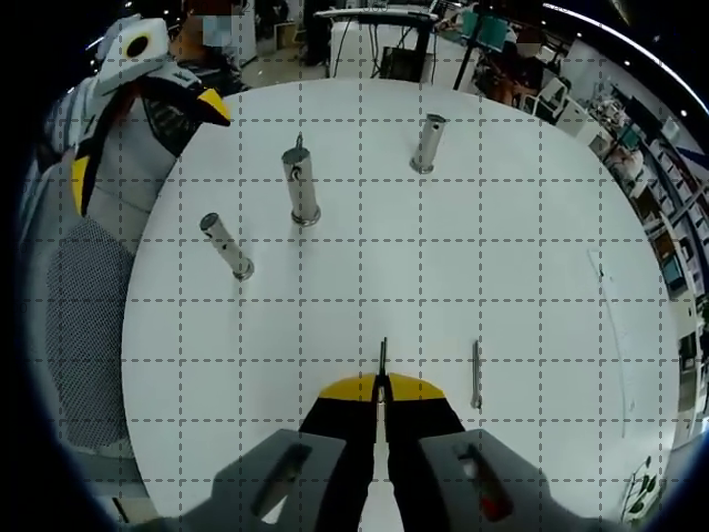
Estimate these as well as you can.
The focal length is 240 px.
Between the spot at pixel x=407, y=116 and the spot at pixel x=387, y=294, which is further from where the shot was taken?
the spot at pixel x=407, y=116
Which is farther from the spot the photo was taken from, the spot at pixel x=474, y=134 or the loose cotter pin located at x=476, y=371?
the spot at pixel x=474, y=134
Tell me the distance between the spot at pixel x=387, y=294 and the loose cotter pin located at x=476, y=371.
around 9.1 centimeters
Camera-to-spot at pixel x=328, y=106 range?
around 29.3 centimeters
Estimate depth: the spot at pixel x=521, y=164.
around 28.3 centimeters
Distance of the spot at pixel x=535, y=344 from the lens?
around 16.2 centimeters
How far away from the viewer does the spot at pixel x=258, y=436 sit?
around 11.6 centimeters
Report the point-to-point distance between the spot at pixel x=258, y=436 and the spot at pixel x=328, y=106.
around 40.4 centimeters
